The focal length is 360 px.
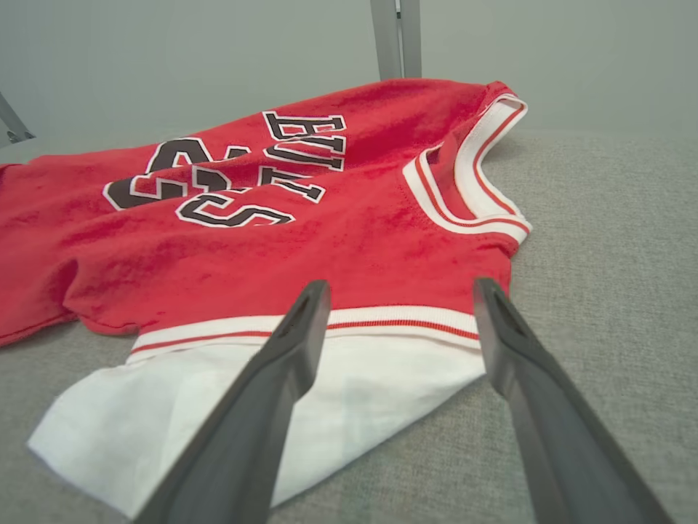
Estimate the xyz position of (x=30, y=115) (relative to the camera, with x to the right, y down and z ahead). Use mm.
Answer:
(-797, -367, 938)

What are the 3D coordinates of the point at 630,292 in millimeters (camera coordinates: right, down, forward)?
(135, 15, 157)

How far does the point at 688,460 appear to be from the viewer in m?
0.108

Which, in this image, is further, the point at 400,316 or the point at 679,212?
the point at 679,212

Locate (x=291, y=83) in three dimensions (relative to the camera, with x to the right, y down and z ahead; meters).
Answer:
(-0.104, -0.328, 0.666)

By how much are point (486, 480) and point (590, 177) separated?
0.210m

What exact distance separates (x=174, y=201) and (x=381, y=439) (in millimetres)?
193

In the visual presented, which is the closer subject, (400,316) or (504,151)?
(400,316)

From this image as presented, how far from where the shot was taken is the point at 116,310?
195 mm

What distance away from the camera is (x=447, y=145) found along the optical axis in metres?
0.240

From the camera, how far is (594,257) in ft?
0.577

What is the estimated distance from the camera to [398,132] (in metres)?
0.274

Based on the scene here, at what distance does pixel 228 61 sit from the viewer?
0.678 m

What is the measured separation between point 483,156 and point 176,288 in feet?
0.707

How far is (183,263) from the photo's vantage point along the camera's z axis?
207mm

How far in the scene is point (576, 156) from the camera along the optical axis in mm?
256

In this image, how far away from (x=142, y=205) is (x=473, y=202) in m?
0.208

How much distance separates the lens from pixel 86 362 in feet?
0.611

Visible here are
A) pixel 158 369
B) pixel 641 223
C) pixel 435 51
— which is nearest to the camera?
pixel 158 369

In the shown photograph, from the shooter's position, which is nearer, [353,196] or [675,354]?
[675,354]

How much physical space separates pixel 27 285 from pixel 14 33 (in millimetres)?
916

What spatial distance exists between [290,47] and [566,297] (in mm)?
636

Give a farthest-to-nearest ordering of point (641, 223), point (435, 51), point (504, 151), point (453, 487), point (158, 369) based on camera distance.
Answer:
point (435, 51) → point (504, 151) → point (641, 223) → point (158, 369) → point (453, 487)
